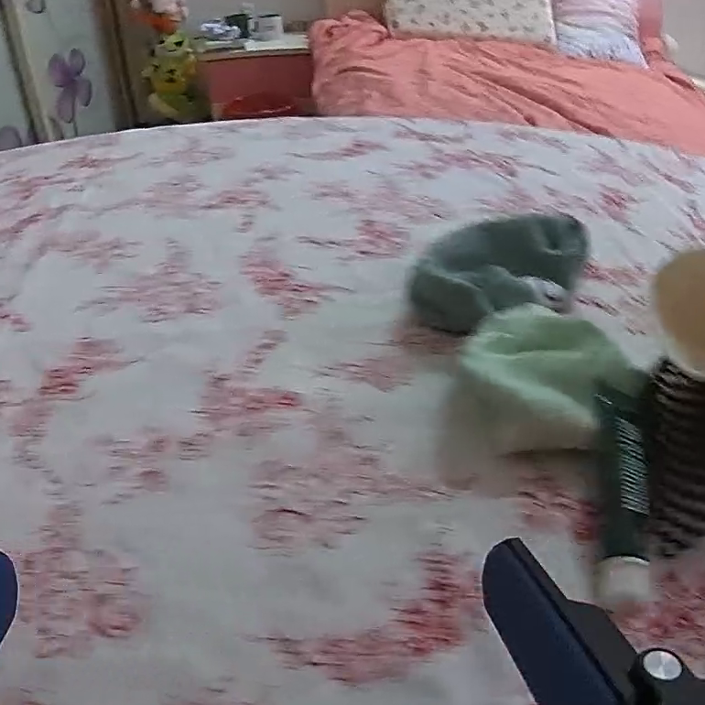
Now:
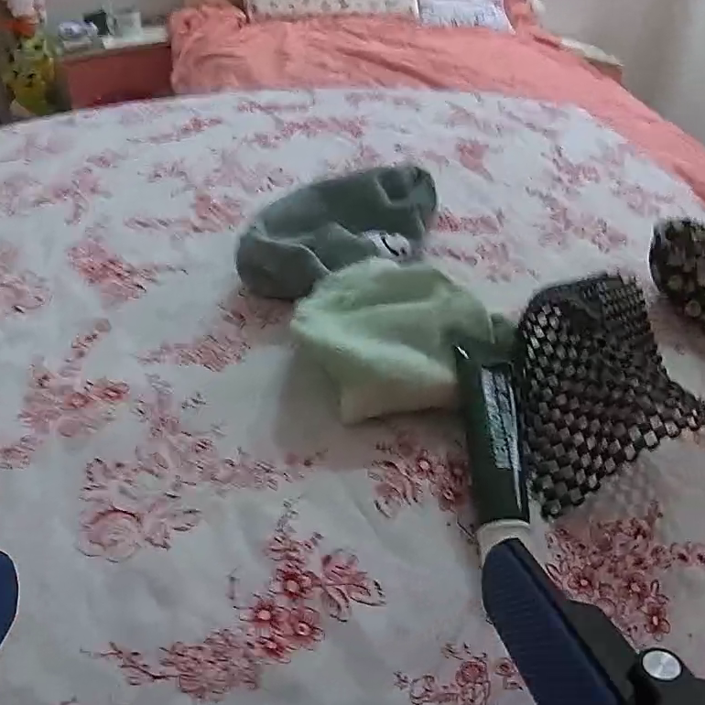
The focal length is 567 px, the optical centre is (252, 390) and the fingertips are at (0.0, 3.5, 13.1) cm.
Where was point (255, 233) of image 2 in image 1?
[428, 266]
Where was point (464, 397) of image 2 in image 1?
[603, 443]
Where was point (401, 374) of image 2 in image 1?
[553, 416]
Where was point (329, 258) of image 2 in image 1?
[493, 299]
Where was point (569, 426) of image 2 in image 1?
[686, 476]
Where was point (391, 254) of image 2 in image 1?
[547, 300]
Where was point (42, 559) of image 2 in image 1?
[209, 548]
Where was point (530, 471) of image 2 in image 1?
[651, 514]
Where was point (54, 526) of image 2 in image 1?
[225, 518]
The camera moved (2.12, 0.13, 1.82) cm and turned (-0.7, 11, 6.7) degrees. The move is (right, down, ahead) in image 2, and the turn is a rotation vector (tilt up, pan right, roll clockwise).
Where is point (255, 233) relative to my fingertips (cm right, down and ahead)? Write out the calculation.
In image 1: (428, 266)
Lens distortion: too large to triangulate
Estimated depth ≈ 21.9 cm
Right of the camera ≈ 0.2 cm
Down from the camera ≈ -6.2 cm
From the fingertips = (right, down, depth) − fingertips = (0.2, -6.2, 21.9) − (0.0, 3.5, 13.1) = (0.2, -9.7, 8.8) cm
Would closing now pinch that exact spot? no
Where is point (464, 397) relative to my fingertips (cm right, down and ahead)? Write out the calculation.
In image 1: (603, 443)
Lens distortion: too large to triangulate
Estimated depth ≈ 17.1 cm
Right of the camera ≈ 6.7 cm
Down from the camera ≈ 0.2 cm
From the fingertips = (right, down, depth) − fingertips = (6.7, 0.2, 17.1) − (0.0, 3.5, 13.1) = (6.7, -3.3, 4.0) cm
Would closing now pinch that exact spot? no
